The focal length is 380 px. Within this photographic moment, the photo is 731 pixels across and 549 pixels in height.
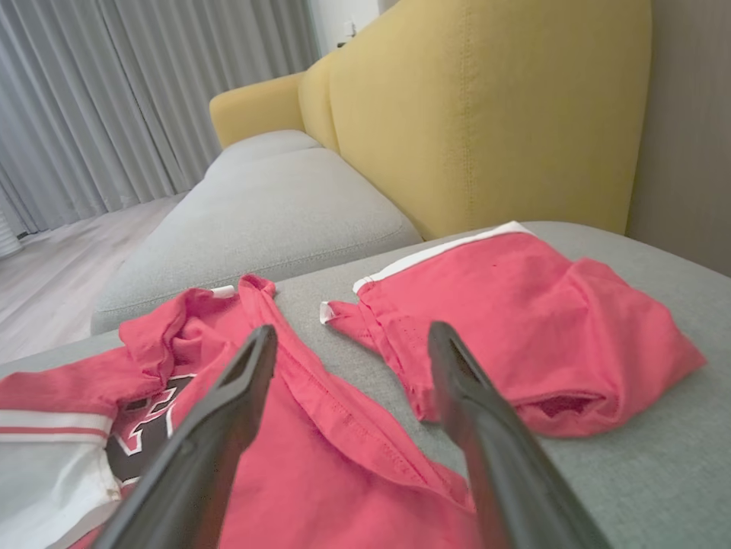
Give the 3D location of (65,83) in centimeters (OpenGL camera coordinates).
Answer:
(-236.7, 151.1, -289.3)

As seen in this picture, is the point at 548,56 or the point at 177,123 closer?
the point at 548,56

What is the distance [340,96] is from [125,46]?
2.702 m

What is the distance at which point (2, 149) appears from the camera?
291.6cm

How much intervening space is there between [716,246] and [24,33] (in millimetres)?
4148

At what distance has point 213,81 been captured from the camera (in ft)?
10.354

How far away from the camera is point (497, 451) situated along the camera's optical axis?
0.071 metres

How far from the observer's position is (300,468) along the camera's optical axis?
0.576ft

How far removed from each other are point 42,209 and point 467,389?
4215 mm

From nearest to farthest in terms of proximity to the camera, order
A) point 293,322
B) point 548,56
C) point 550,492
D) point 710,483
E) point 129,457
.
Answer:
point 550,492 → point 710,483 → point 129,457 → point 293,322 → point 548,56

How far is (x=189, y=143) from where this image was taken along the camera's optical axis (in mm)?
3278

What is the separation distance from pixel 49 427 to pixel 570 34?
2.126 feet

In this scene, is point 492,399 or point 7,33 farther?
point 7,33

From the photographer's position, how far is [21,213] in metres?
3.106

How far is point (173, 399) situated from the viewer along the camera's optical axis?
0.772 feet

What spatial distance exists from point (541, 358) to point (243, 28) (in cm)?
367.4

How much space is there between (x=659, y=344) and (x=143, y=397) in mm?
305

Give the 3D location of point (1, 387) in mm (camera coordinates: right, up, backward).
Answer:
(-196, -60, -184)

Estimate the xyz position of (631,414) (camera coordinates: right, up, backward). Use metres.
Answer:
(0.125, -0.066, -0.175)

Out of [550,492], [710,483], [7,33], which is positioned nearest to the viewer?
[550,492]

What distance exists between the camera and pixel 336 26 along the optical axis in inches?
94.26

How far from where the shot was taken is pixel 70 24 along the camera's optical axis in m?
2.775
